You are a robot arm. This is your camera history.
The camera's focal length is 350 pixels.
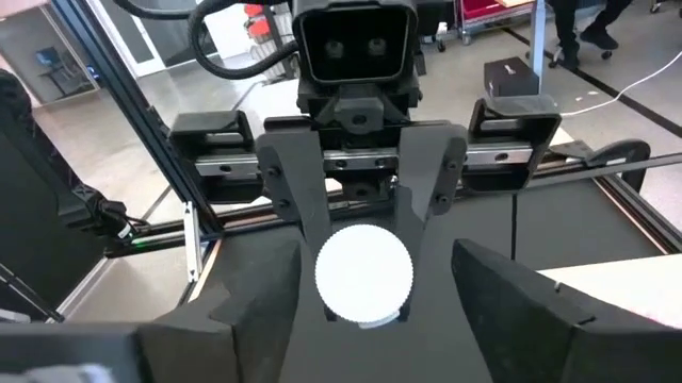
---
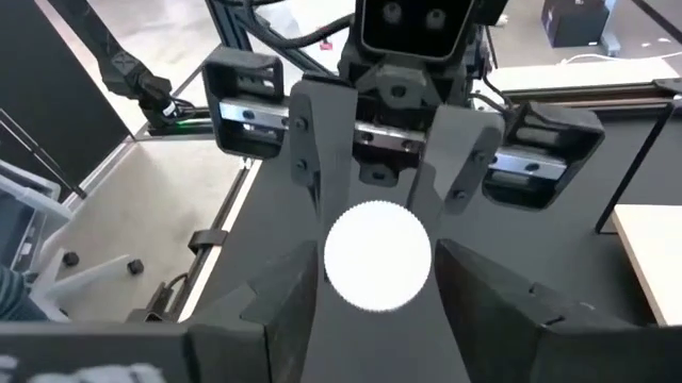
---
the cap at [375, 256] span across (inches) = 1.0
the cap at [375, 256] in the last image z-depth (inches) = 3.3
